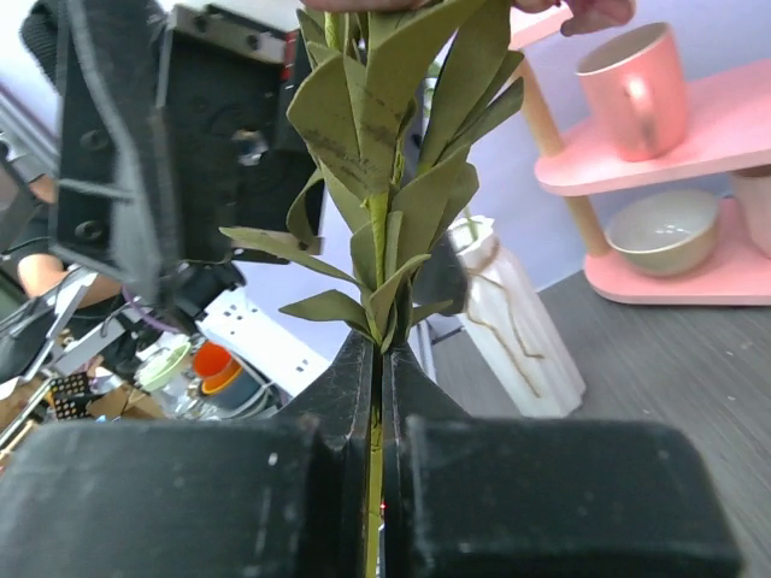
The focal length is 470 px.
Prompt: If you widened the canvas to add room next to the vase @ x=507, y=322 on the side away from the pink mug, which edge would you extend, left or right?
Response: left

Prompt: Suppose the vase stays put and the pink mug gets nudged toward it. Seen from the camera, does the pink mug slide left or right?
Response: left

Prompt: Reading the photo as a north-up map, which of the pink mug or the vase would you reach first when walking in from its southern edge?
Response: the vase

